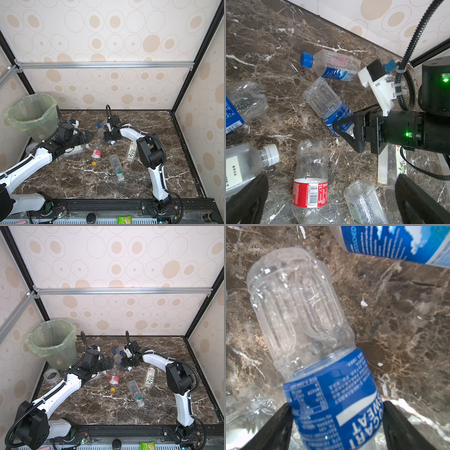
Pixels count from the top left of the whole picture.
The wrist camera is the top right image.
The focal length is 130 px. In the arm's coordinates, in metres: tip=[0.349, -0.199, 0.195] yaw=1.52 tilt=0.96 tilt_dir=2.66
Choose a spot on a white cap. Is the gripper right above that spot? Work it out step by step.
White cap: pixel (271, 155)
Where the gripper would land: (278, 171)
Gap right in the image ≈ -0.022 m
Gap up in the image ≈ 0.024 m
Image right, in the arm's axes = (cos(yaw), sin(yaw)) = (cos(1.52), sin(1.52)) = (0.051, 0.999)
Image up, in the arm's axes = (-sin(yaw), cos(yaw)) = (-0.999, 0.051)
Move = gap right · image right + gap up · image up = -0.022 · (0.051, 0.999) + 0.024 · (-0.999, 0.051) = (-0.025, -0.021) m
New position = tip + move = (0.349, -0.199) + (-0.025, -0.021) = (0.324, -0.220) m
Distance to move = √((-0.025)² + (-0.021)²) = 0.033 m
Lined up (within 0.02 m)? 0.033 ≥ 0.02, so no
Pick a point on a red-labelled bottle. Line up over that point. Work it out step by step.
Red-labelled bottle: pixel (310, 192)
Where the gripper would land: (278, 171)
Gap right in the image ≈ 0.040 m
Gap up in the image ≈ -0.028 m
Image right, in the arm's axes = (cos(yaw), sin(yaw)) = (cos(1.52), sin(1.52)) = (0.051, 0.999)
Image up, in the arm's axes = (-sin(yaw), cos(yaw)) = (-0.999, 0.051)
Move = gap right · image right + gap up · image up = 0.040 · (0.051, 0.999) + (-0.028) · (-0.999, 0.051) = (0.030, 0.039) m
New position = tip + move = (0.349, -0.199) + (0.030, 0.039) = (0.379, -0.160) m
Distance to move = √(0.030² + 0.039²) = 0.049 m
Already lined up (within 0.02 m)? 0.049 ≥ 0.02, so no
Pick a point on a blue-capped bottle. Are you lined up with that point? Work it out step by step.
Blue-capped bottle: pixel (333, 65)
Where the gripper would land: (278, 171)
Gap right in the image ≈ 0.085 m
Gap up in the image ≈ 0.219 m
Image right, in the arm's axes = (cos(yaw), sin(yaw)) = (cos(1.52), sin(1.52)) = (0.051, 0.999)
Image up, in the arm's axes = (-sin(yaw), cos(yaw)) = (-0.999, 0.051)
Move = gap right · image right + gap up · image up = 0.085 · (0.051, 0.999) + 0.219 · (-0.999, 0.051) = (-0.214, 0.096) m
New position = tip + move = (0.349, -0.199) + (-0.214, 0.096) = (0.135, -0.103) m
Distance to move = √((-0.214)² + 0.096²) = 0.235 m
Lined up (within 0.02 m)? 0.235 ≥ 0.02, so no
